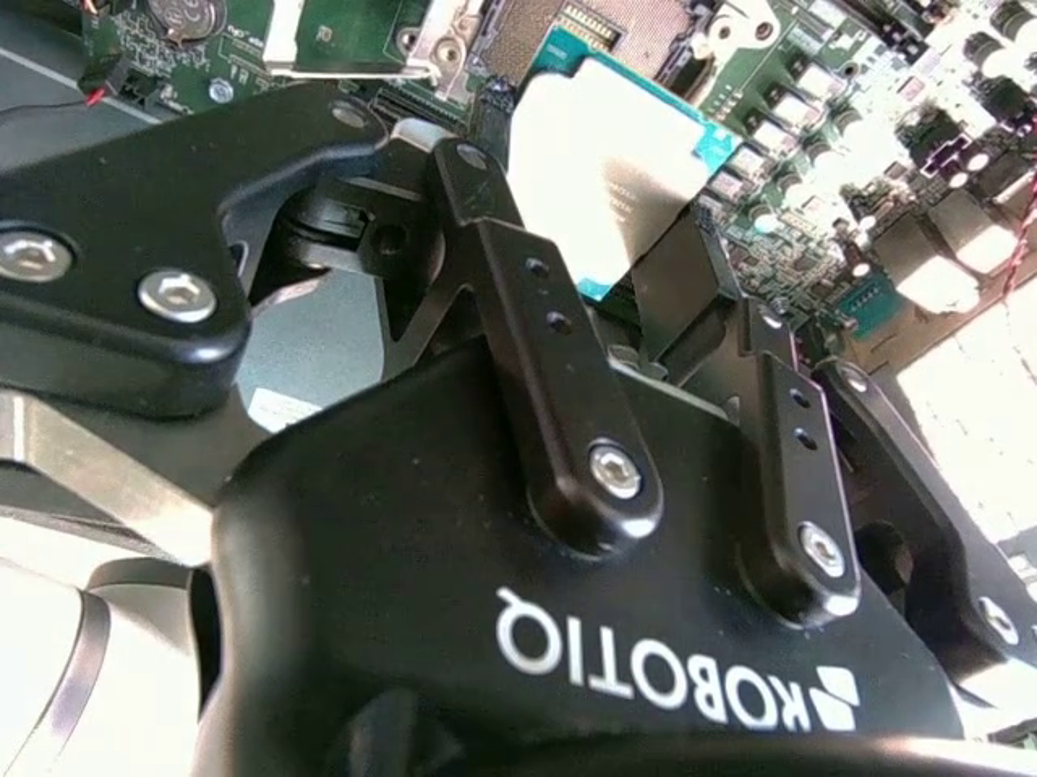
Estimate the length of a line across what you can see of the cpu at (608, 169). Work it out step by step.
True span ≈ 4.1 cm
Opposite edges: (521, 93), (668, 222)
Span in pixels = √((668 - 521)² + (222 - 93)²) = 196 px
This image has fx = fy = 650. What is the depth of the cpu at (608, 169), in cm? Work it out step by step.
Depth = focal length · true span / span in pixels = 650 · 4.1 / 196 = 13.6 cm
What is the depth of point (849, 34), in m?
0.194
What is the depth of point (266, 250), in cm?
9.4
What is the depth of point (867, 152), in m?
0.220
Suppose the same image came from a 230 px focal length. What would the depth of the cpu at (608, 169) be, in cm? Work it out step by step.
Depth = focal length · true span / span in pixels = 230 · 4.1 / 196 = 4.8 cm
